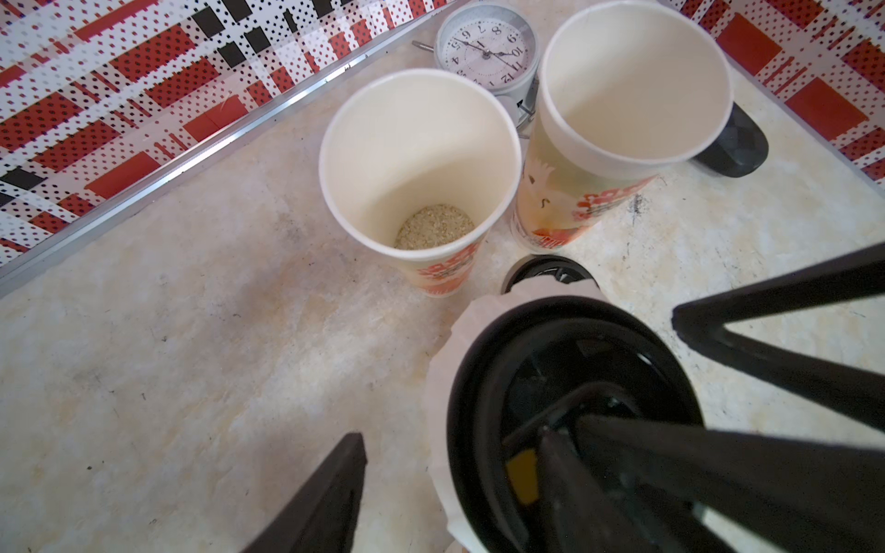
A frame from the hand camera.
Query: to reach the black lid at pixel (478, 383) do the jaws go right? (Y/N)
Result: Y
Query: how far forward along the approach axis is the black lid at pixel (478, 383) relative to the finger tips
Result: 15 millimeters
